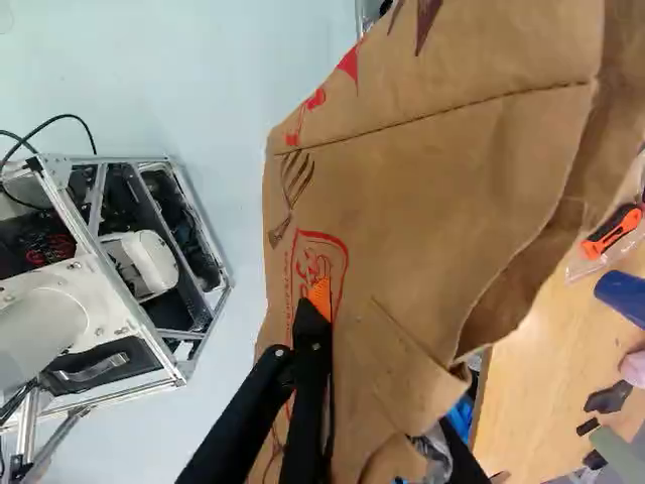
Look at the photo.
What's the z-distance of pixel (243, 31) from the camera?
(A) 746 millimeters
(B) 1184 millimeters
A
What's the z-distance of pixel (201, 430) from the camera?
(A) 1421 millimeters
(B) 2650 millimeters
A
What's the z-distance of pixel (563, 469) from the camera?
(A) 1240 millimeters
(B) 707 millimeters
B
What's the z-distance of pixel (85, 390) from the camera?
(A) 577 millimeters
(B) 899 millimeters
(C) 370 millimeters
A
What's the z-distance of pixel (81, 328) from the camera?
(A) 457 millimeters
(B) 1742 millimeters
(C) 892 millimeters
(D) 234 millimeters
A
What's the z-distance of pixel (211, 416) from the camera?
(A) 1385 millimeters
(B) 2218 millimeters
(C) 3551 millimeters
A
